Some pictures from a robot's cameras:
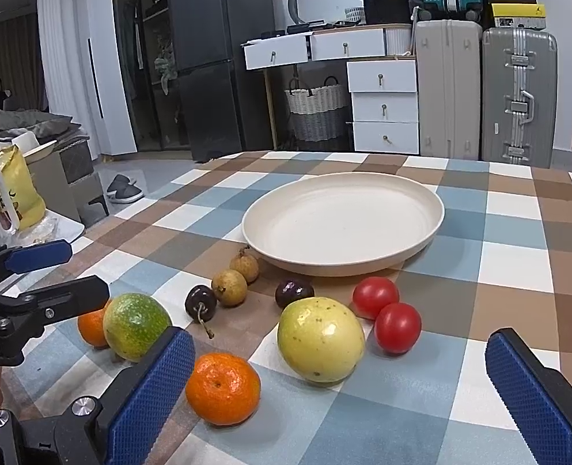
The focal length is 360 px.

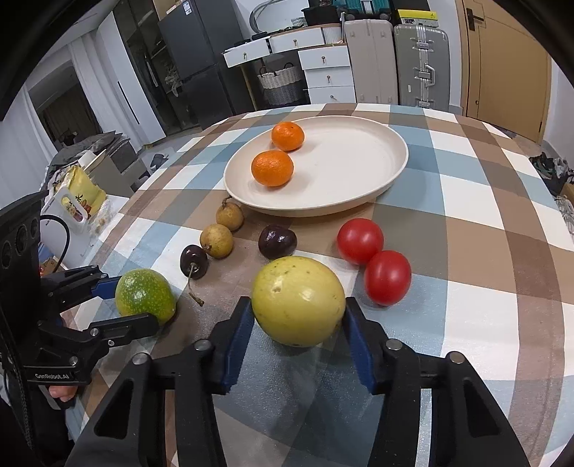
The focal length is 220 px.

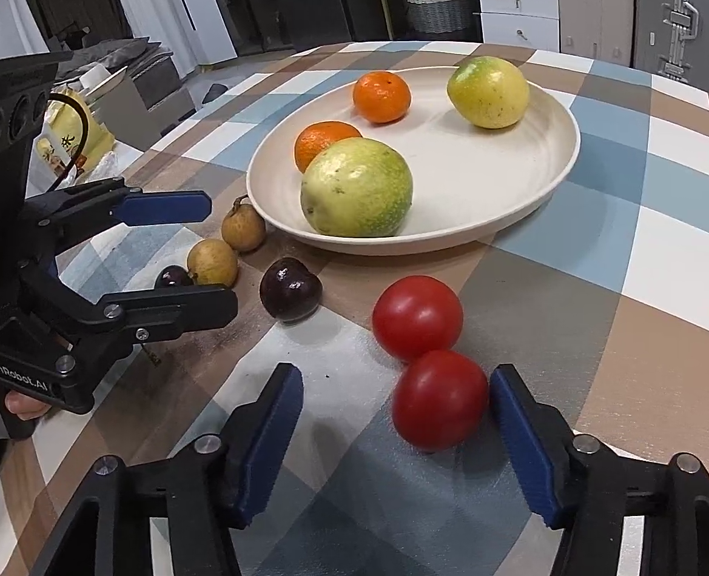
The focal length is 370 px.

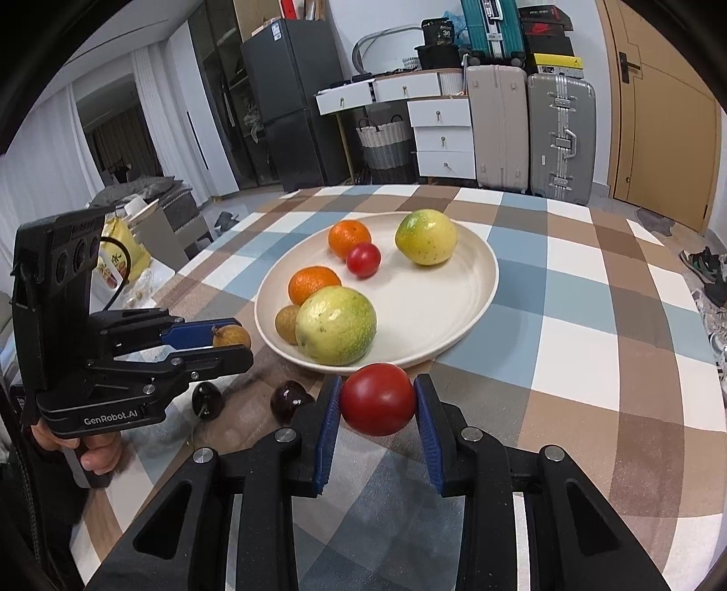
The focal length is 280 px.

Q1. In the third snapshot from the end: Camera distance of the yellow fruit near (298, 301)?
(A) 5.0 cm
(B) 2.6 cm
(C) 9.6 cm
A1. C

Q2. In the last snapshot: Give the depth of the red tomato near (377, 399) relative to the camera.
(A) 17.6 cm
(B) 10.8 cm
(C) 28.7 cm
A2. B

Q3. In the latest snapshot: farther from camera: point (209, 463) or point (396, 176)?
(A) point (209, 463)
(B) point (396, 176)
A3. B

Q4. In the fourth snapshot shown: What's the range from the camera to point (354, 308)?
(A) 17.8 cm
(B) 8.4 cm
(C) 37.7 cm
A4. A

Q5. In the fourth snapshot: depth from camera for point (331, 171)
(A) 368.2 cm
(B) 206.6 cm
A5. B

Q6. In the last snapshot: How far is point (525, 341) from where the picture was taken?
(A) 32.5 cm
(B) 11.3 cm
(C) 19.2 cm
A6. C

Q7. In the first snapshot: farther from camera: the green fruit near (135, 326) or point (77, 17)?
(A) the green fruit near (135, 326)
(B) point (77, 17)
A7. B

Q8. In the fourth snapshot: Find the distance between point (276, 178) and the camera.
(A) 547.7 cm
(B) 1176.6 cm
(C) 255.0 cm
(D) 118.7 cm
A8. C

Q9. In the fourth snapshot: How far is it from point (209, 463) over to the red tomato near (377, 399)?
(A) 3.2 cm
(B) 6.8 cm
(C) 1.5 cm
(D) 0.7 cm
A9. B

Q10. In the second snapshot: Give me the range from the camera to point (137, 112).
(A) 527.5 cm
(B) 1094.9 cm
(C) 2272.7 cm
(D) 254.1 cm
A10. D

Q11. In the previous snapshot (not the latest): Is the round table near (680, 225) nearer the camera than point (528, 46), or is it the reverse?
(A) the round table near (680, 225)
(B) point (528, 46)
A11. A

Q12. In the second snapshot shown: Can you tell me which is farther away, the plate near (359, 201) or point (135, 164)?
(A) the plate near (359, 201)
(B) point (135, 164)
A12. B

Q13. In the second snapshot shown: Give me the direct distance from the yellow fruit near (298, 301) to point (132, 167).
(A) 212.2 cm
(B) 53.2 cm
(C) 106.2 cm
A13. A

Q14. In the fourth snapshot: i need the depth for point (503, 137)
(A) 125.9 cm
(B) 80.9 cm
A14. A

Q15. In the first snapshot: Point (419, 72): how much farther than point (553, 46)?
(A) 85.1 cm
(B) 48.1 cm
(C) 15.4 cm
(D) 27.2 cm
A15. B

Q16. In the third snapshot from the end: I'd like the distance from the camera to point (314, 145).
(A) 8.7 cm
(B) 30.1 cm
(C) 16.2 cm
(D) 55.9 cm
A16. B

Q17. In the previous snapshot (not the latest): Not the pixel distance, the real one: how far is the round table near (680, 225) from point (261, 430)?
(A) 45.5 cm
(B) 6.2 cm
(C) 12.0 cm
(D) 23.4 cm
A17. D

